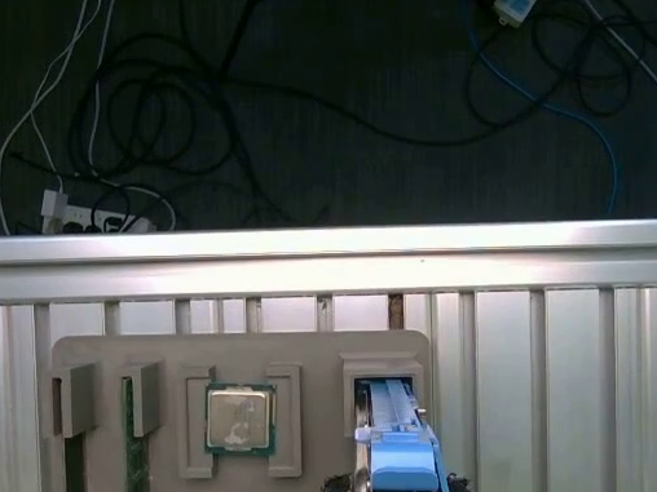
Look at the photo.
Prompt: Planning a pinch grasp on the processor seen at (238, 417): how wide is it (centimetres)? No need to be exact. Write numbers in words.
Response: three centimetres

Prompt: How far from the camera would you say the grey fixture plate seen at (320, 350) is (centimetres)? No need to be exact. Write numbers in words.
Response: twenty-eight centimetres

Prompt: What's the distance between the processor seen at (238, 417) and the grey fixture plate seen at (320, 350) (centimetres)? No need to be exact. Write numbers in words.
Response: five centimetres

